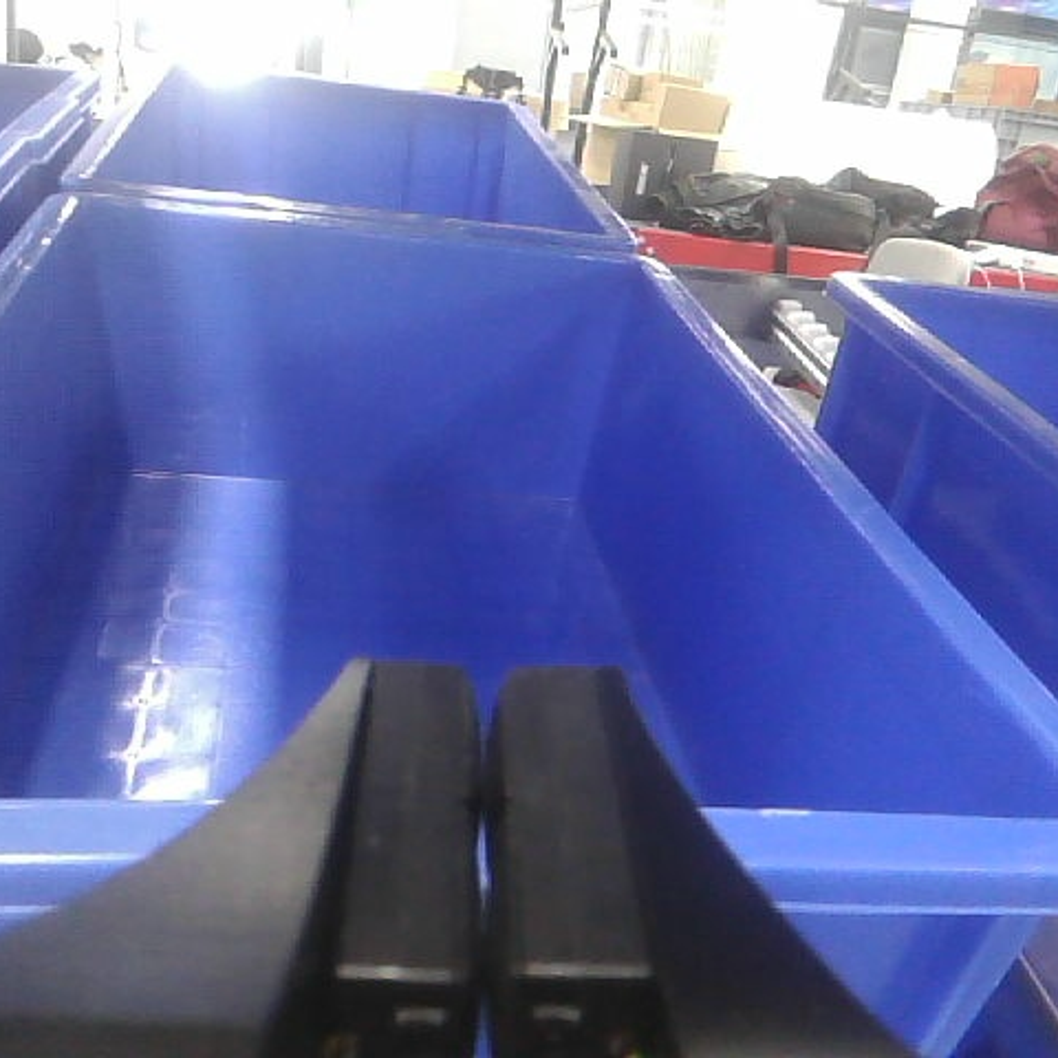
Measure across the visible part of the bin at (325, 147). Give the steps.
Physical size: about 33.8 cm
Edge pixels: (105, 124), (579, 175)
Size in pixels = sqrt((579 - 105)^2 + (175 - 124)^2) = 477 px
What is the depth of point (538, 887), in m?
0.078
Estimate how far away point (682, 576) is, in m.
0.532
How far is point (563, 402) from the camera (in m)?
0.679
